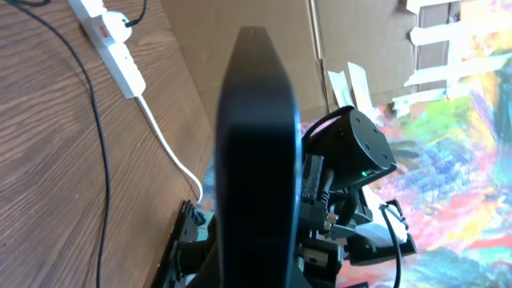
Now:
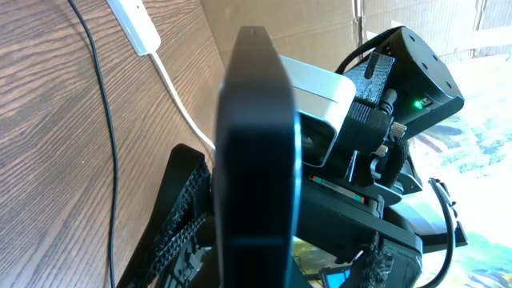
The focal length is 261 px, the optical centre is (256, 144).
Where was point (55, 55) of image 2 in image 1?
[56, 103]
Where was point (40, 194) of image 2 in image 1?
[39, 226]
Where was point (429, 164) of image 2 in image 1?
[395, 185]
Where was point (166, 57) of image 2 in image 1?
[149, 98]
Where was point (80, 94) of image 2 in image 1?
[75, 135]
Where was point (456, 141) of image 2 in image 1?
[415, 163]
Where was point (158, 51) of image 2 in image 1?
[143, 94]
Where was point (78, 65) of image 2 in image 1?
[74, 110]
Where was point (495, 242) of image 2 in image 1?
[462, 256]
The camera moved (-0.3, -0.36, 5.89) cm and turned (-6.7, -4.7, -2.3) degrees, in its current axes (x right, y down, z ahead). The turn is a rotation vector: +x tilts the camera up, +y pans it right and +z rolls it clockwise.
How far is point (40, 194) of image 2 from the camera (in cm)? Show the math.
Same point in image 1: (39, 226)
Lens distortion: small
With the camera's turn undone = (39, 226) rotated by (6.7, 4.7, 2.3) degrees = (76, 182)
Parallax in x = 76 - 40 = 36 px
Pixels from centre = 76 - 256 = -180 px
Depth = (focal length * move right - pixels from centre * move ahead) / parallax = (261 * (-0.3) - (-180) * 5.89) / 36 = (-78.3 - (-1060.2)) / 36 = 981.9 / 36 = 27.3 cm
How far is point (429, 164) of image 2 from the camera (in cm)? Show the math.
Same point in image 1: (395, 185)
Lens distortion: small
With the camera's turn undone = (395, 185) rotated by (6.7, 4.7, 2.3) degrees = (420, 162)
Parallax in x = 420 - 429 = -9 px, too small to triangulate
Depth ≈ 106.2 cm
